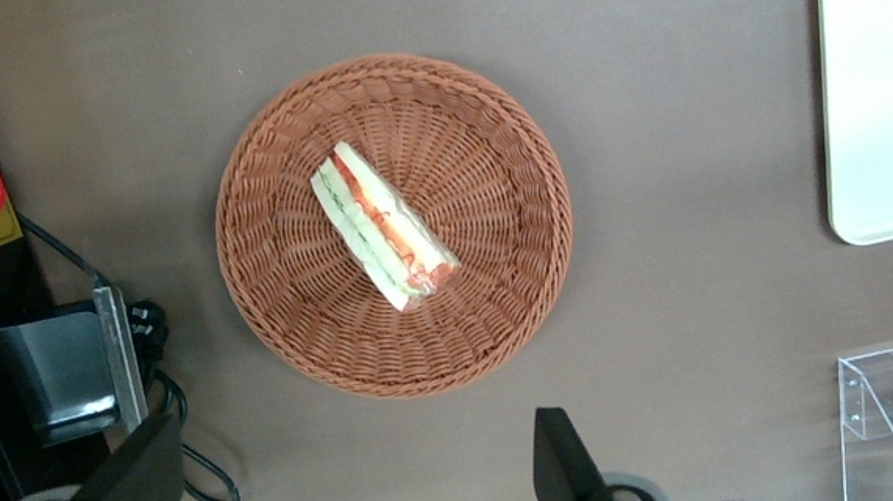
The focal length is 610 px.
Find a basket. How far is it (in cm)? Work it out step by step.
Location: (486, 331)
Edge pixels: (216, 226), (572, 226)
Span in pixels = 572 - 216 = 356 px
Real span ≈ 29.3 cm
Depth = focal length * real span / span in pixels = 610 * 29.3 / 356 = 50.2 cm
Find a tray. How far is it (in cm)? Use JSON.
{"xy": [884, 97], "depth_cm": 54.3}
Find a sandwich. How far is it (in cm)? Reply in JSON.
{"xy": [384, 227], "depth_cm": 45.5}
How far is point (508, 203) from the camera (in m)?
0.54
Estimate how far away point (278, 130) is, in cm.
48.7
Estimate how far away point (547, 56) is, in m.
0.53
